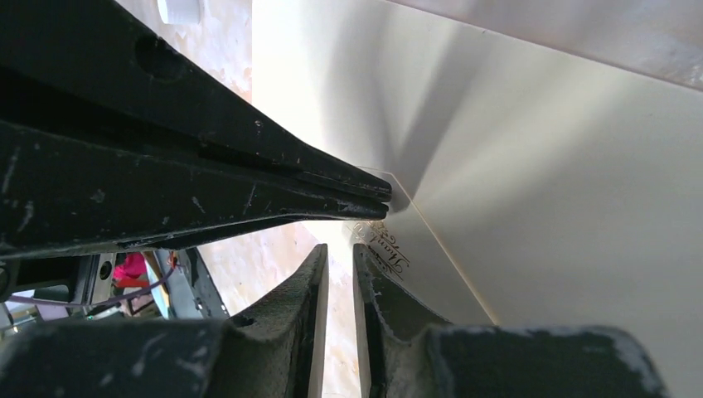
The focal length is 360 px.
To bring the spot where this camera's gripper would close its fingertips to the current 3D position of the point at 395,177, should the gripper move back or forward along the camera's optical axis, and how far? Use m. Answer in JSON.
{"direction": "back", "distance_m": 0.024}

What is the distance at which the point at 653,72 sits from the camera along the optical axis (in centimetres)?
6.4

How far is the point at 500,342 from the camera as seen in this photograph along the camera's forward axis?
33mm

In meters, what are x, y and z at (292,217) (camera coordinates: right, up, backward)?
(-0.020, -0.005, -0.119)

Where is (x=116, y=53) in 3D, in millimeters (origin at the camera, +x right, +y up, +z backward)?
(-40, 25, -61)

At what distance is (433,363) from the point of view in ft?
0.104

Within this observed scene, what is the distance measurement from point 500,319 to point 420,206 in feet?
0.137

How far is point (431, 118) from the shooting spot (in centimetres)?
10.6

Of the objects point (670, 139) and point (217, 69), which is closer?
point (670, 139)

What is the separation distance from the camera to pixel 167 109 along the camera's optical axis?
69 mm

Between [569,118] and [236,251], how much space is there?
278 millimetres

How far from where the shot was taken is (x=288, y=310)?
0.081 metres

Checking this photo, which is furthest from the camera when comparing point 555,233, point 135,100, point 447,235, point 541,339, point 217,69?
point 217,69

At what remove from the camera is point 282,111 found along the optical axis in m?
0.177

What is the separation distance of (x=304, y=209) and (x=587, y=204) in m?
0.067

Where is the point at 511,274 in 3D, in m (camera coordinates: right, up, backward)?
(0.044, -0.020, -0.099)

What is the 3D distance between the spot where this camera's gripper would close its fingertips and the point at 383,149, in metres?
0.047

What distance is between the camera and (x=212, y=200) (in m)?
0.077

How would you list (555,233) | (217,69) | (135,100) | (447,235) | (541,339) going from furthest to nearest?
(217,69) > (447,235) > (555,233) > (135,100) > (541,339)

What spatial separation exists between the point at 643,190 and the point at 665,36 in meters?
0.028

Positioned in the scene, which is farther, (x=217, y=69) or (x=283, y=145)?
(x=217, y=69)

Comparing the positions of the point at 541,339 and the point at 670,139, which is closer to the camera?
the point at 541,339

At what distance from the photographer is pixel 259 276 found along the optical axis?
0.900 ft

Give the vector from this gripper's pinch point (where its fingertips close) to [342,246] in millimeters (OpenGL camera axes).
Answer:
(0, 0, -17)

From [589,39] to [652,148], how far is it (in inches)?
0.95

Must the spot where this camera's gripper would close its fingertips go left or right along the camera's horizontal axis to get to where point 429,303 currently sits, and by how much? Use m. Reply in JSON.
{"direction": "right", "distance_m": 0.031}
